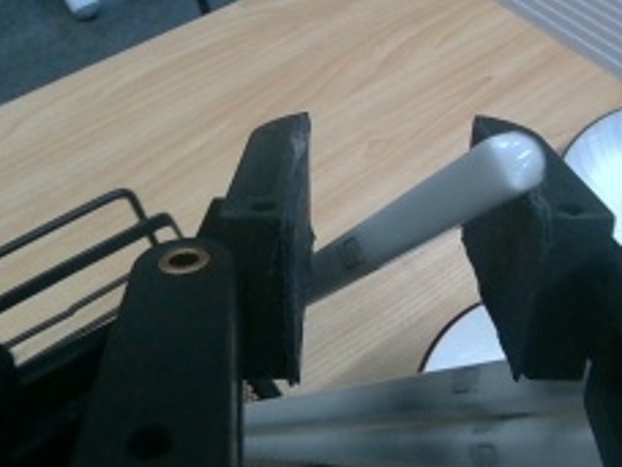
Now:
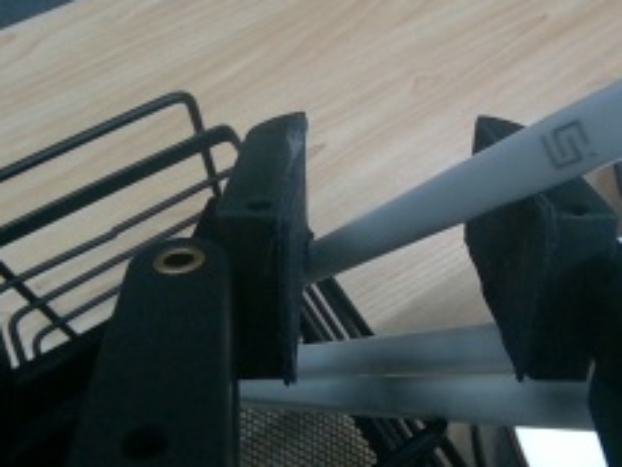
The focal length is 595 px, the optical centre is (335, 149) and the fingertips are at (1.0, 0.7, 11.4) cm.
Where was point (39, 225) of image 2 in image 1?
[4, 308]
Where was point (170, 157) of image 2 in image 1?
[124, 238]
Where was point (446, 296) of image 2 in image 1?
[396, 348]
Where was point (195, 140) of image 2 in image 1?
[137, 228]
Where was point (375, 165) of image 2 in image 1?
[330, 226]
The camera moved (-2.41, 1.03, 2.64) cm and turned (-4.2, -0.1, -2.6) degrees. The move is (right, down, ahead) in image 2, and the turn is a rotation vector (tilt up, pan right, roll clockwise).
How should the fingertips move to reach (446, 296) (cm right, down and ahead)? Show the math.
Same point in image 1: (396, 348)
Lens distortion: small
Corrected for the turn = (396, 348) rotated by (4.2, 0.1, 2.6) degrees = (388, 303)
Disparity in x = 388 - 446 = -58 px
Pixels from centre = 388 - 335 = 53 px
Depth = (focal length · move right - pixels from centre · move ahead) / disparity = (595 · (-2.41) - 53 · 2.64) / (-58) = (-1433.95 - 139.92) / (-58) = -1573.87 / (-58) = 27.1 cm
Right of the camera = (x - centre x) · depth / focal length = (446 - 335) · 27.1 / 595 = 5.1 cm
Down from the camera = (y - centre y) · depth / focal length = (296 - 149) · 27.1 / 595 = 6.7 cm
Offset = (right, down, depth) - fingertips = (5.1, 6.7, 27.1) - (1.0, 0.7, 11.4) = (4.1, 6.0, 15.7) cm
Would closing now pinch that exact spot? no
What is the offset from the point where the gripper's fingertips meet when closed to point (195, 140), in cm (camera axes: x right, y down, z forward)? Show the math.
Same point in image 1: (137, 228)
Lens distortion: small
Corrected for the turn = (137, 228) rotated by (4.2, 0.1, 2.6) degrees = (137, 175)
Disparity in x = 137 - 195 = -58 px
Pixels from centre = 137 - 335 = -198 px
Depth = (focal length · move right - pixels from centre · move ahead) / disparity = (595 · (-2.41) - (-198) · 2.64) / (-58) = (-1433.95 - (-522.72)) / (-58) = -911.23 / (-58) = 15.7 cm
Right of the camera = (x - centre x) · depth / focal length = (195 - 335) · 15.7 / 595 = -3.7 cm
Down from the camera = (y - centre y) · depth / focal length = (140 - 149) · 15.7 / 595 = -0.2 cm
Offset = (right, down, depth) - fingertips = (-3.7, -0.2, 15.7) - (1.0, 0.7, 11.4) = (-4.7, -0.9, 4.3) cm
Would closing now pinch that exact spot? no
